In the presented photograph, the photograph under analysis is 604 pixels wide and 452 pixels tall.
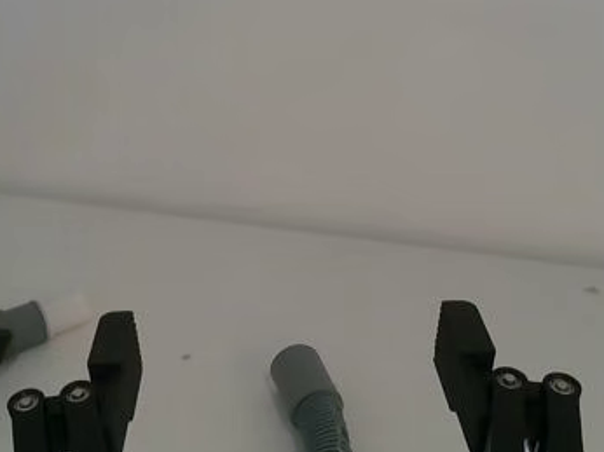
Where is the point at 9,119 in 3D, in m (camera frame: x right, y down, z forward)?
(-0.213, -0.078, 0.491)

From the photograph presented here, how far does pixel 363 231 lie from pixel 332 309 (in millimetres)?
99

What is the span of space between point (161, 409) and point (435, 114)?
25.1 cm

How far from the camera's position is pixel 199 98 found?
0.464 metres

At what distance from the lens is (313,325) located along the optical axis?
0.410 metres

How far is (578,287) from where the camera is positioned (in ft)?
1.526

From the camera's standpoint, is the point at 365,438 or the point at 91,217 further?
the point at 91,217

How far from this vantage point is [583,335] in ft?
1.382

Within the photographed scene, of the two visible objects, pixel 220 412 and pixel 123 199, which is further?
pixel 123 199

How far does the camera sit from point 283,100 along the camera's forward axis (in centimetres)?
45.7

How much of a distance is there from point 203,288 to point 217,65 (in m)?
0.146

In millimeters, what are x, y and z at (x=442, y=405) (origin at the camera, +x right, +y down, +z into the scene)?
(74, 95, 362)

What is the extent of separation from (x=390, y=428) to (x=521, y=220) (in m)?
0.203

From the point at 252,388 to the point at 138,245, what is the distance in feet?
0.505

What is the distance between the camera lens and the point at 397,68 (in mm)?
436

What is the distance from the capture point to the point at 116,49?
453 millimetres

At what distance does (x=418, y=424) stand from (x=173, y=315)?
6.13 inches

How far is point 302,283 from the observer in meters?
0.443

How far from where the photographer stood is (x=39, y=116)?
0.488m

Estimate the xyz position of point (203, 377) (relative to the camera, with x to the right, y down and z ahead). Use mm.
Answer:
(-53, 82, 365)

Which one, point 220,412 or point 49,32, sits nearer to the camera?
point 220,412
